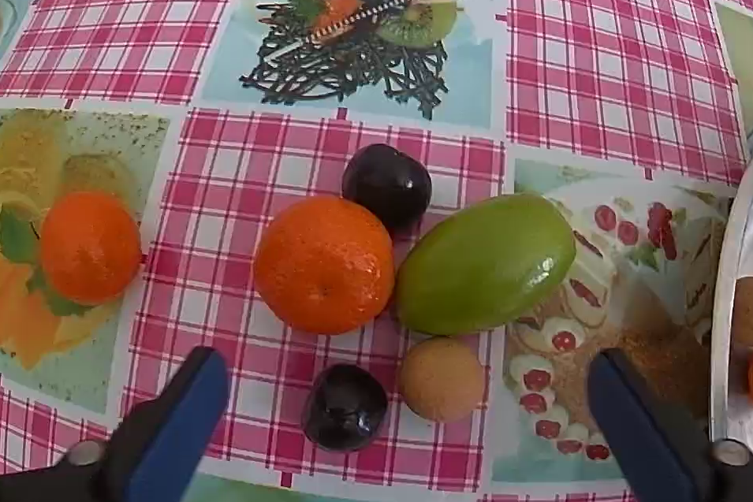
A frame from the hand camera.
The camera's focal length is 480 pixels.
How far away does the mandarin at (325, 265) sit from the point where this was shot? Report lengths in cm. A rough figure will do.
That's 13 centimetres.
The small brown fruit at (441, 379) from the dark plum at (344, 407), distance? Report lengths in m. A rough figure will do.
0.03 metres or so.
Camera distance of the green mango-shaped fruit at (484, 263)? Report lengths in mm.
Looks like 131 millimetres.
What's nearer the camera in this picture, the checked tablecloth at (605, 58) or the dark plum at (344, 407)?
I'd say the dark plum.
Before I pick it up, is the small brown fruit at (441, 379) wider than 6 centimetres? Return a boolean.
false
